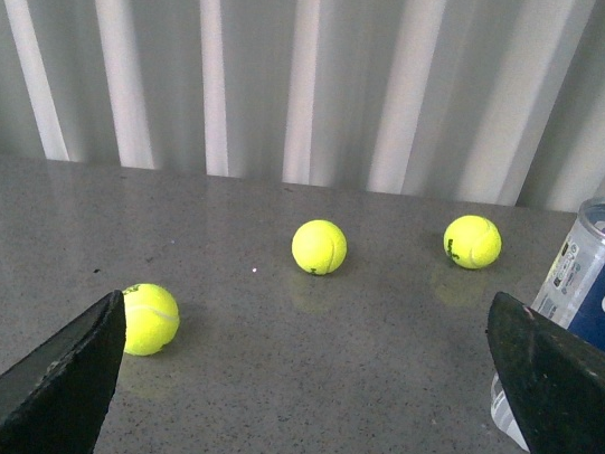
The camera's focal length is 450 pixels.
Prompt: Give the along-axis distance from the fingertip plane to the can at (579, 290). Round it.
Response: 15 cm.

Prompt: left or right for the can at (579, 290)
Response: Right.

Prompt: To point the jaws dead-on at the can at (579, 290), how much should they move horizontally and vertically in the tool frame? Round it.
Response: Right by 21 cm and down by 12 cm.

